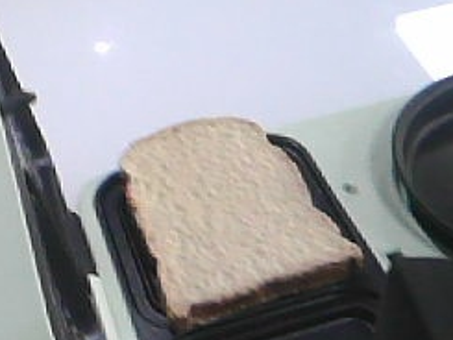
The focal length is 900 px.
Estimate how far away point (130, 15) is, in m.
0.78
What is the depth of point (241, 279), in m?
0.47
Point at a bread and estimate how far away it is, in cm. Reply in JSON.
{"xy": [233, 228], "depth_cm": 50.1}
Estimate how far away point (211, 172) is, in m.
0.53
